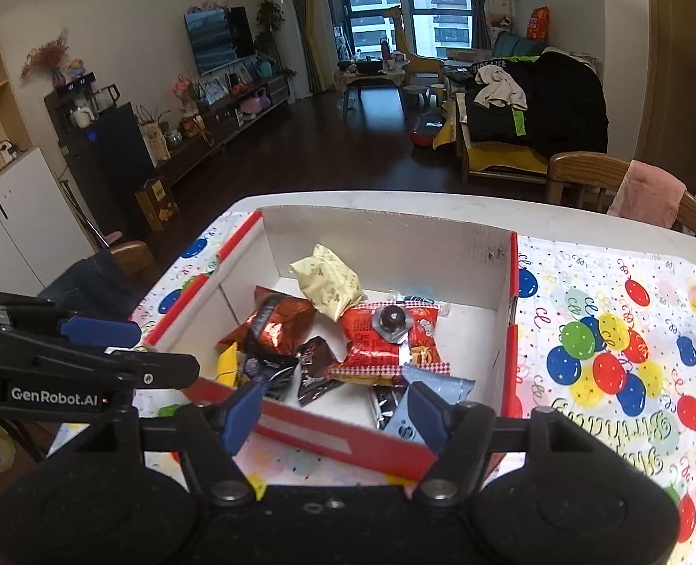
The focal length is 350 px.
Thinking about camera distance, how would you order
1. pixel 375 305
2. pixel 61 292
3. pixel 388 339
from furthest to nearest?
pixel 61 292, pixel 375 305, pixel 388 339

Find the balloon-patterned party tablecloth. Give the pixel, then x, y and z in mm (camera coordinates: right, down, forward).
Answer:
[628, 324], at (338, 43, 323)

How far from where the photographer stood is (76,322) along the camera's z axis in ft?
0.534

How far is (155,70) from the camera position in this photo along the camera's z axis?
7.465ft

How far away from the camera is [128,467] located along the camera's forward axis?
0.052 metres

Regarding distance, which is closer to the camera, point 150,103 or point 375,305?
point 375,305

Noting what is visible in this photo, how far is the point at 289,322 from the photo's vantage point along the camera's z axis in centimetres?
34.9

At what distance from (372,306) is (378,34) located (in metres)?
4.866

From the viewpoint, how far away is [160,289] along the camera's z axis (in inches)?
19.03

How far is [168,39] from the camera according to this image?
230.0 centimetres

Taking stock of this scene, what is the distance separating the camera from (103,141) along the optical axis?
1675 mm

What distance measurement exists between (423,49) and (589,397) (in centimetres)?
491.1

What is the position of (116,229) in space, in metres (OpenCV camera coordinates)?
(-1.588, -0.390, 2.040)

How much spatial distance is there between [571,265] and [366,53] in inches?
183.72

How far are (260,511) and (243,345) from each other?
0.983 ft

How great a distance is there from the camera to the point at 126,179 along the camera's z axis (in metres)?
1.914

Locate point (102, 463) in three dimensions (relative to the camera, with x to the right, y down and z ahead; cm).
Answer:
(-4.9, 3.5, 5.0)

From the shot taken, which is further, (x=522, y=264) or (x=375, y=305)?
(x=522, y=264)
